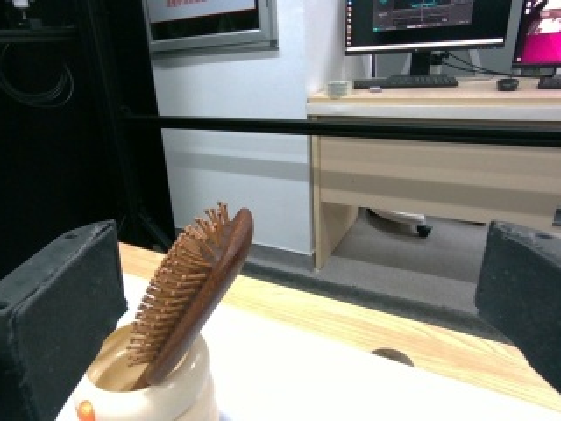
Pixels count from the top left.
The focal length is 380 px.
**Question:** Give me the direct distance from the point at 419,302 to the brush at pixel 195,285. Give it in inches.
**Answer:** 54.1

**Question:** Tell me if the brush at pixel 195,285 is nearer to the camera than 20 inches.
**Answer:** Yep

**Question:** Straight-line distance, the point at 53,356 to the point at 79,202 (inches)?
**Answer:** 66.1

